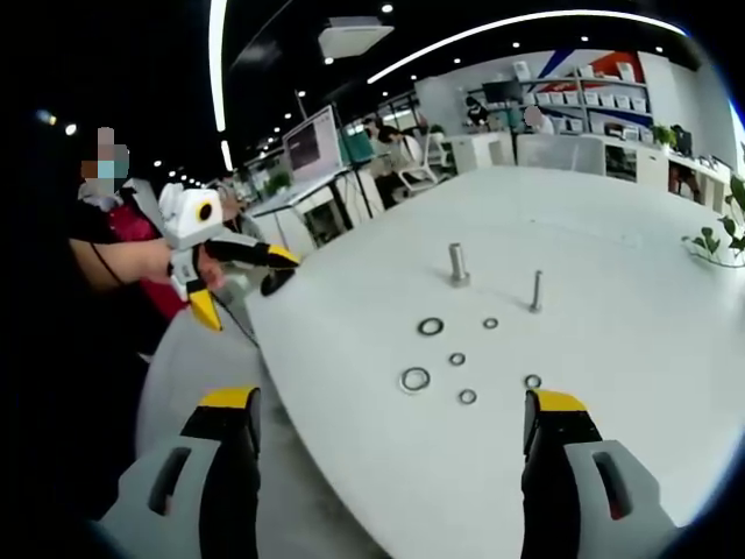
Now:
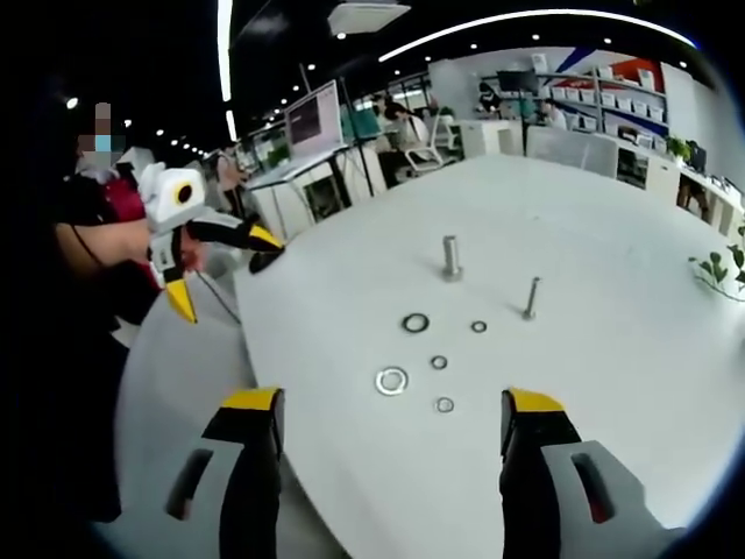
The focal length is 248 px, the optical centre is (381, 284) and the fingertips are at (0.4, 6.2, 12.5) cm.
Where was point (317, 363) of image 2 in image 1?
[339, 371]
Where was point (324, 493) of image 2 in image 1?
[357, 494]
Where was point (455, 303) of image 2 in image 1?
[466, 305]
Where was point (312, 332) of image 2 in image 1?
[332, 344]
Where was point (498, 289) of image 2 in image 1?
[505, 287]
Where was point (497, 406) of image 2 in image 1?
[521, 405]
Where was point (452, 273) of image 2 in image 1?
[459, 278]
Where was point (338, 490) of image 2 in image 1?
[371, 489]
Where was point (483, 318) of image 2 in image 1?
[494, 315]
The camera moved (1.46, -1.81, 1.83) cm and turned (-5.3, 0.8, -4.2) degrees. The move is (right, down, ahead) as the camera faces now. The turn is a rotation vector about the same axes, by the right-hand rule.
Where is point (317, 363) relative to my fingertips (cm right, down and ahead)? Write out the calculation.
In image 1: (339, 371)
Lens distortion: small
Without the rotation = (339, 371) rotated by (5.3, -0.8, 4.2) degrees = (331, 343)
Shift in y = 343 - 363 = -20 px
Pixels from centre = 343 - 284 = 59 px
Depth = (focal length * move down - pixels from centre * move ahead) / shift = (248 * (-1.81) - 59 * 1.83) / (-20) = (-448.88 - 107.97) / (-20) = -556.85 / (-20) = 27.8 cm
Right of the camera ~ -7.7 cm
Down from the camera ~ 9.5 cm
Offset = (right, down, depth) - fingertips = (-7.7, 9.5, 27.8) - (0.4, 6.2, 12.5) = (-8.1, 3.3, 15.3) cm
Would the fingertips close on that exact spot? no
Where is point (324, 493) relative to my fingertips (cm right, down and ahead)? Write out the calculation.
In image 1: (357, 494)
Lens distortion: too large to triangulate
Depth ~ 15.9 cm
Right of the camera ~ -5.1 cm
Down from the camera ~ 18.7 cm
Offset = (right, down, depth) - fingertips = (-5.1, 18.7, 15.9) - (0.4, 6.2, 12.5) = (-5.5, 12.5, 3.4) cm
Would the fingertips close on that exact spot? no
